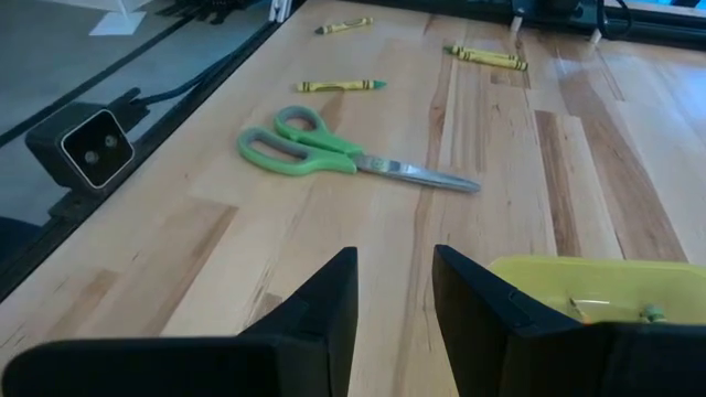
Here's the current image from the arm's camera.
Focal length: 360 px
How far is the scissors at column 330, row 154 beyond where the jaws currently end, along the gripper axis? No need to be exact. The along-axis distance from the fingertips to the scissors at column 330, row 154 works out to 18 cm.
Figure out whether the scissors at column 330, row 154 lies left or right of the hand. The scissors at column 330, row 154 is positioned to the gripper's left.
